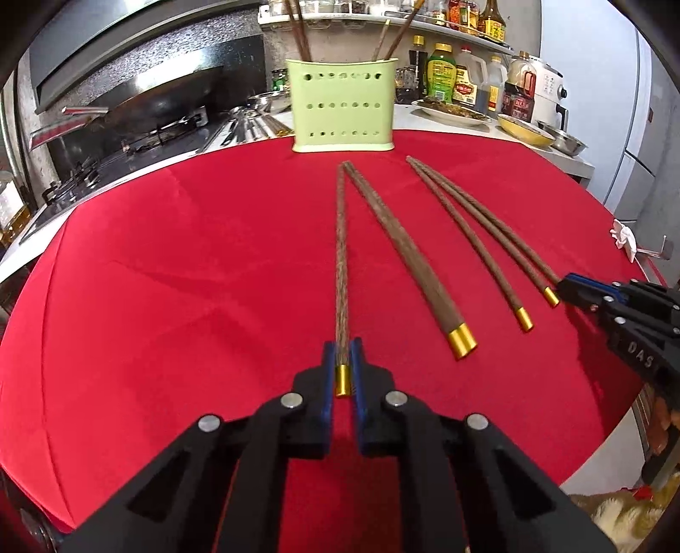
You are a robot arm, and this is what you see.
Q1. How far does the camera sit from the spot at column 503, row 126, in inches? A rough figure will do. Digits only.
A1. 20

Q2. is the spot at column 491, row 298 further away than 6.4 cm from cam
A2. Yes.

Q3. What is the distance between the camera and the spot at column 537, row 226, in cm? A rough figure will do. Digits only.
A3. 21

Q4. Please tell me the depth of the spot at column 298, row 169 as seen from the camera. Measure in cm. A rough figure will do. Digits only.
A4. 28

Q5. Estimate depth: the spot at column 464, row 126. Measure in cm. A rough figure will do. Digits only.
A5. 48

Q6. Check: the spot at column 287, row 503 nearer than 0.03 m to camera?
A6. No.

